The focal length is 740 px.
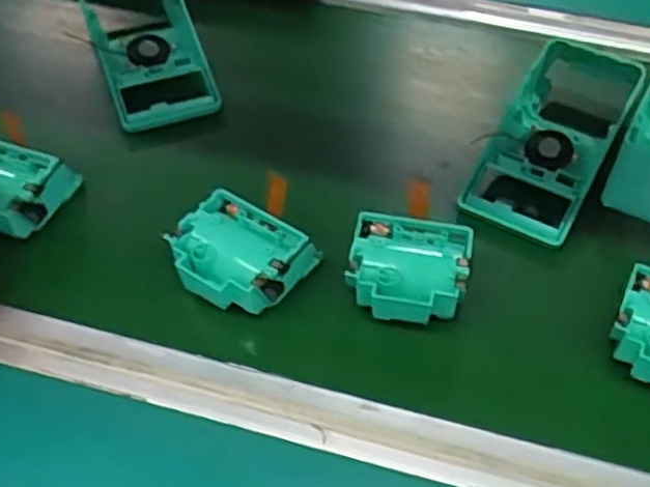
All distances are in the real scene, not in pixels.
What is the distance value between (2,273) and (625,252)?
0.42 m

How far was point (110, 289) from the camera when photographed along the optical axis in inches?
20.30

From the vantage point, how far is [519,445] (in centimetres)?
41.7

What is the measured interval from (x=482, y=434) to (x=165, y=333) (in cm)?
21.1

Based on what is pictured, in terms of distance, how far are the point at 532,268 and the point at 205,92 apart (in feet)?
1.00

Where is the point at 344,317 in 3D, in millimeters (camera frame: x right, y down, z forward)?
(13, 48, 482)

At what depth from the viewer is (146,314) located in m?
0.50

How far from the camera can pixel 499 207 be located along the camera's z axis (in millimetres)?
526

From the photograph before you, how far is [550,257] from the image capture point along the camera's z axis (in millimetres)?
506

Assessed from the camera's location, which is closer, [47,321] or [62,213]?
[47,321]

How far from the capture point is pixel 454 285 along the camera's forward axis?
44.8 cm

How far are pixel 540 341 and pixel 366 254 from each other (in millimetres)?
125

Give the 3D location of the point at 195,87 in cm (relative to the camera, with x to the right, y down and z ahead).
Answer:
(-10.8, -13.0, 62.7)

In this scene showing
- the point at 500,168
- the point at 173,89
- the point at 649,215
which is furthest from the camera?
the point at 173,89

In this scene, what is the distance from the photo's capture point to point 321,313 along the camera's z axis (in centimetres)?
48.3

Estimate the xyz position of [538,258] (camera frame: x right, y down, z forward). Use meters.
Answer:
(0.148, 0.010, 0.506)

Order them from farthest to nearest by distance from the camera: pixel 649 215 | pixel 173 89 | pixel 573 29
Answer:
pixel 573 29
pixel 173 89
pixel 649 215

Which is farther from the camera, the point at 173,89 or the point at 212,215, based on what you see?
the point at 173,89

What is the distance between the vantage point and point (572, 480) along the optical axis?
403 millimetres

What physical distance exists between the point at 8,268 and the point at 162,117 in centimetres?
17.6

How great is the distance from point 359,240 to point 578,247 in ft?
0.53

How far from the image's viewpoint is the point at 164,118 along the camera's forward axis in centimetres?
61.5

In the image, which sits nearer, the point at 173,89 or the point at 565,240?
the point at 565,240
